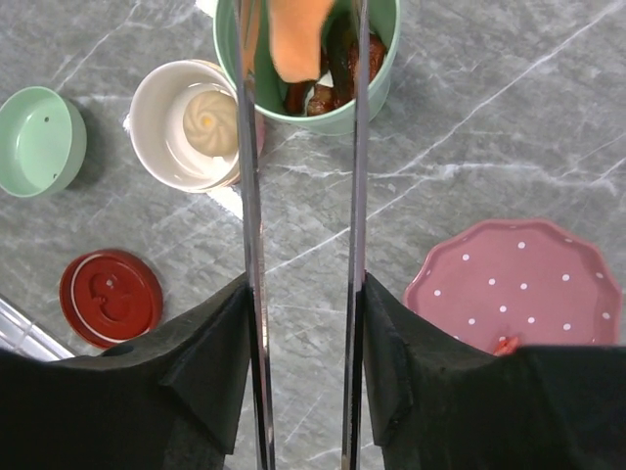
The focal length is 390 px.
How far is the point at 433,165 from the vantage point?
364mm

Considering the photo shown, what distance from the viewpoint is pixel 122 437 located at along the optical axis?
0.057 metres

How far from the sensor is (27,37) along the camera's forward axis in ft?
1.299

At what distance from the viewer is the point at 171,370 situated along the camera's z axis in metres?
0.068

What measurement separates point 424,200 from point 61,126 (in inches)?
15.10

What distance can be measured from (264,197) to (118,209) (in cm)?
16.7

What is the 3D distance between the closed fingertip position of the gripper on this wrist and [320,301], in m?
0.264

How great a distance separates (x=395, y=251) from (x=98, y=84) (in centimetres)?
35.1

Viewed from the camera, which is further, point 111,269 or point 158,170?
point 111,269

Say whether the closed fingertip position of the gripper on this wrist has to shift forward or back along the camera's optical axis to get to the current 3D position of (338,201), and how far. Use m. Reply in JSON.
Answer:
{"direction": "forward", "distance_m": 0.235}

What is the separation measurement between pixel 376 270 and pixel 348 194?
8.3 centimetres

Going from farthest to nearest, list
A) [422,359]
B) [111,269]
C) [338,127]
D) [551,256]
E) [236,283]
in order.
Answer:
[111,269] → [551,256] → [338,127] → [236,283] → [422,359]

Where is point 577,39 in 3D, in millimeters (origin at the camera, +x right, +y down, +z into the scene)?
(222, -166, 327)

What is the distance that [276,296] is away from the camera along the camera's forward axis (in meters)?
0.414

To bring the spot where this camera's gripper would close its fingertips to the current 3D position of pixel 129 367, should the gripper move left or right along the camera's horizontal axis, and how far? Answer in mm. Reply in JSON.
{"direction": "left", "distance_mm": 23}

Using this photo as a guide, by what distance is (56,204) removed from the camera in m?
0.430

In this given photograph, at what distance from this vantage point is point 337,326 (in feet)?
1.348

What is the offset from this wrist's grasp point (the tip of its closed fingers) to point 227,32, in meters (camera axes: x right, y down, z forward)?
(-0.050, -0.138, 0.079)

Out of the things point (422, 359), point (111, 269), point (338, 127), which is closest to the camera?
point (422, 359)

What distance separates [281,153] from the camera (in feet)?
1.255

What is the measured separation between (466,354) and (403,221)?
1.027 feet

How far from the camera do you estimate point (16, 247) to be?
449 millimetres

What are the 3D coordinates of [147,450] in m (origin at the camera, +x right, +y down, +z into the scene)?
(-0.029, 0.037, 0.064)

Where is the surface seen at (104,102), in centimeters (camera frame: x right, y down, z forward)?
(-22.6, -13.6, 39.8)

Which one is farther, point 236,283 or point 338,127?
point 338,127

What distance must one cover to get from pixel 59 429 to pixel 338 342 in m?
0.386

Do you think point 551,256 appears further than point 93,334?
No
